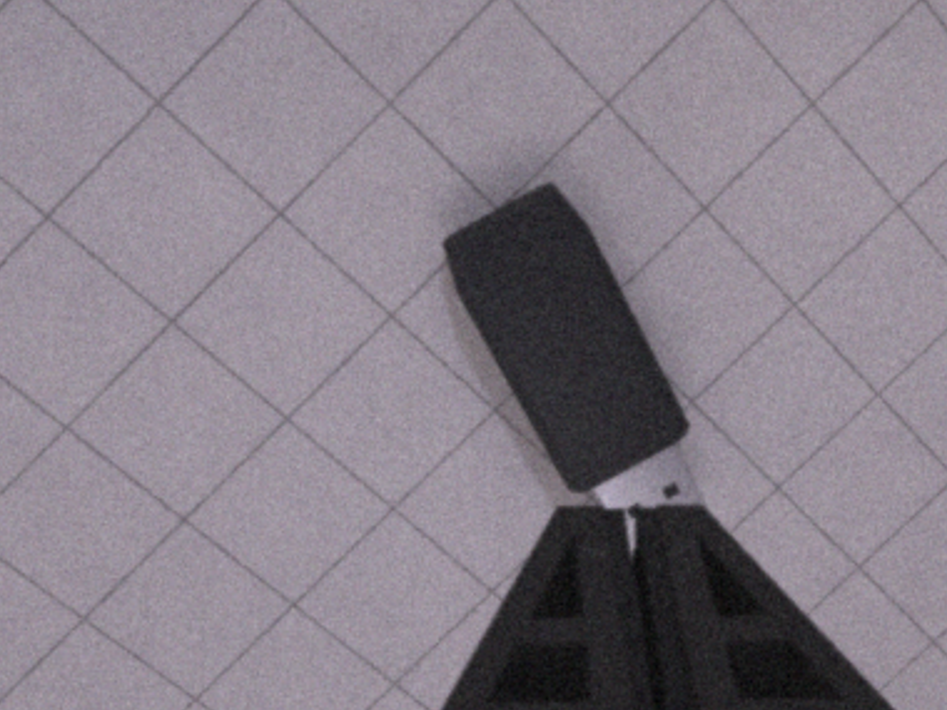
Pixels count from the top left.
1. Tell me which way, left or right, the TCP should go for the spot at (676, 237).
right
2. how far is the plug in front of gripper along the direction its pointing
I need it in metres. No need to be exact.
0.05 meters
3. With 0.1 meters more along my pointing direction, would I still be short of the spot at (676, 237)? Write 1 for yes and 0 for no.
0
